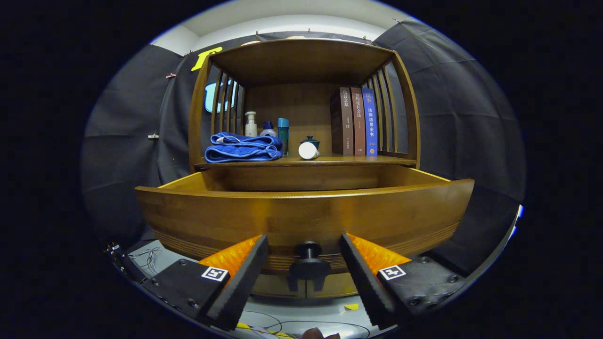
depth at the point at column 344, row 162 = 299 millimeters
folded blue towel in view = Y
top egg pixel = no top egg visible
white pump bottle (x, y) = column 251, row 124
